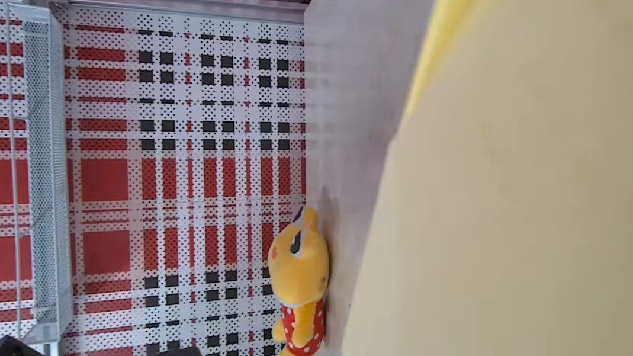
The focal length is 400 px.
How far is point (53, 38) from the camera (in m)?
0.580
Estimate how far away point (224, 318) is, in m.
0.737
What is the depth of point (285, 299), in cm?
51.9
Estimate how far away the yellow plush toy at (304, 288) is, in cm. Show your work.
Real size ~ 6.8 cm
Edge pixels: (274, 291), (325, 287)
Size in pixels = sqrt((325 - 274)**2 + (291 - 287)**2) = 51 px
Depth = focal length * real size / size in pixels = 400 * 6.8 / 51 = 53.3 cm
